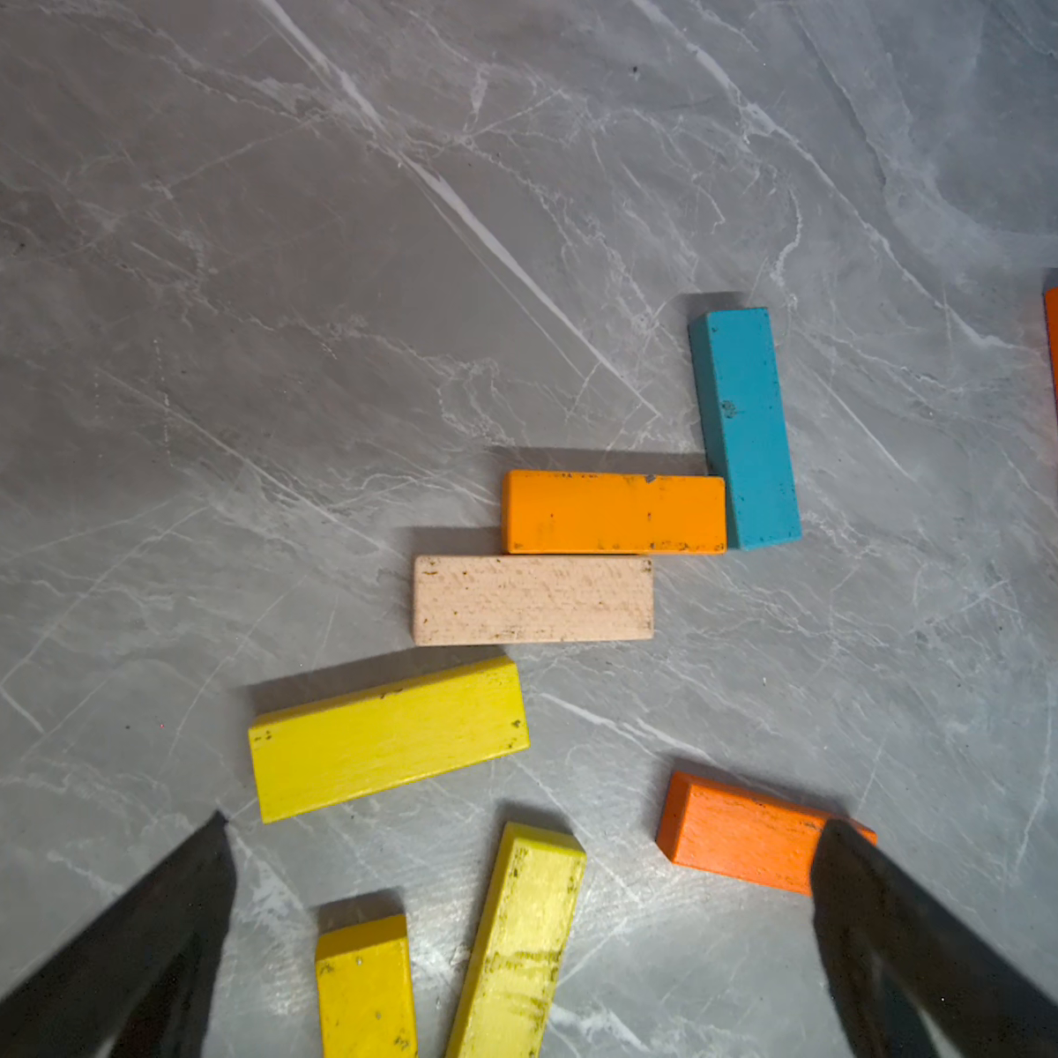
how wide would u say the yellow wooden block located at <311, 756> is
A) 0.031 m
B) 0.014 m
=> A) 0.031 m
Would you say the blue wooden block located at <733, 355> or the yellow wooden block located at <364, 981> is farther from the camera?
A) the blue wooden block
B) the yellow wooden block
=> A) the blue wooden block
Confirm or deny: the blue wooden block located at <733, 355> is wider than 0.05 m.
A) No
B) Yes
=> A) No
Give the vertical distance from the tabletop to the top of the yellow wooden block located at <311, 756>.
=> 0.015 m
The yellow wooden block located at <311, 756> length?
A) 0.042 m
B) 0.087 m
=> B) 0.087 m
